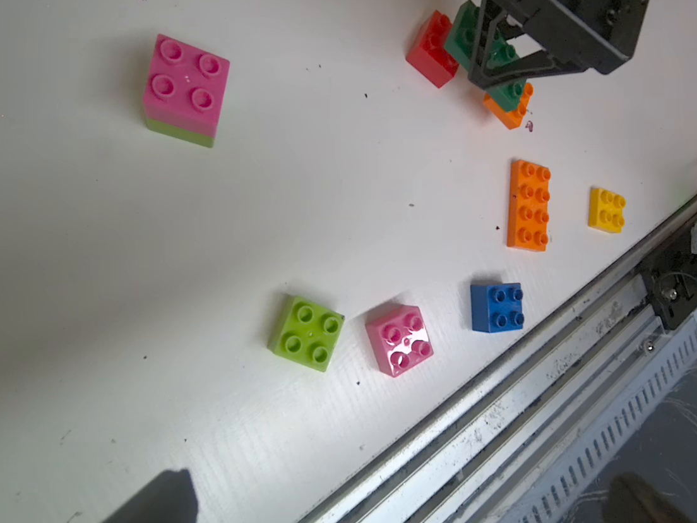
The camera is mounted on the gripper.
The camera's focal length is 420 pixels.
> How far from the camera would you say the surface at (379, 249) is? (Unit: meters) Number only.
0.27
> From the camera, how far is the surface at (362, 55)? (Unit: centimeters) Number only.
27
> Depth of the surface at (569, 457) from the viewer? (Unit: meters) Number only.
0.32
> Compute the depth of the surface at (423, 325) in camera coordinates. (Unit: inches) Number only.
10
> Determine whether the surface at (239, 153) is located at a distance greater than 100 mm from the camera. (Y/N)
Y
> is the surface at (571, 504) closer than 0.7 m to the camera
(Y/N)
Y
